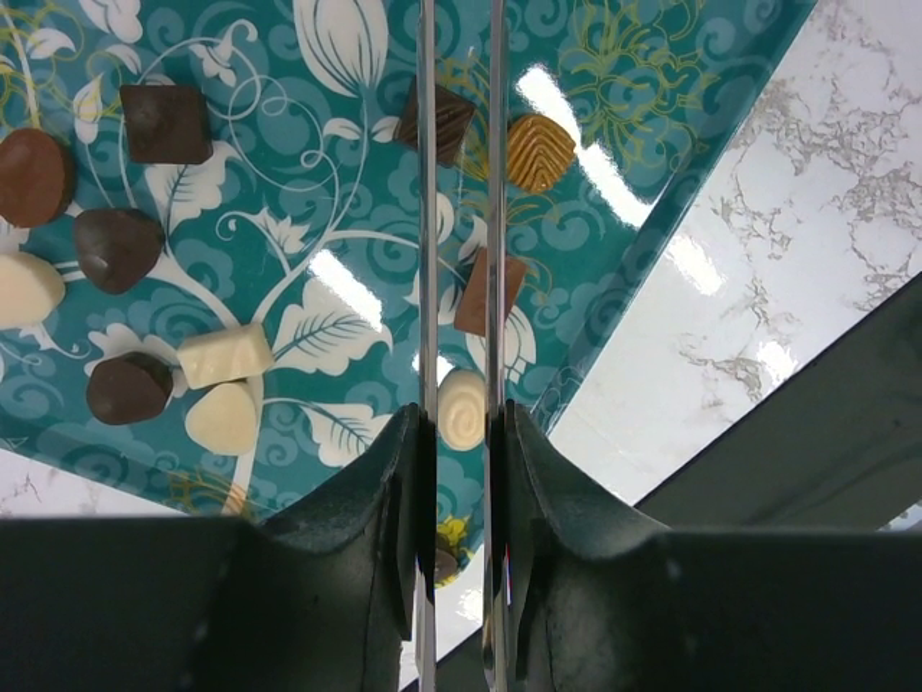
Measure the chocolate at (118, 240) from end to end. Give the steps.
Physical span ≈ 3.3 cm
Opposite edges: (118, 209), (118, 293)
Span in pixels = 293 − 209 = 84 px
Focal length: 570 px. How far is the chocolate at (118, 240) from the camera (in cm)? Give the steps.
Distance from the camera = focal length × physical span / span in pixels = 570 × 3.3 / 84 = 22.4 cm
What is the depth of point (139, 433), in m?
0.27
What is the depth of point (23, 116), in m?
0.21
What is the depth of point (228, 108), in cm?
21.7
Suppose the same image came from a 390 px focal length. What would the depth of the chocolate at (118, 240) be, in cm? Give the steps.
Distance from the camera = focal length × physical span / span in pixels = 390 × 3.3 / 84 = 15.3 cm
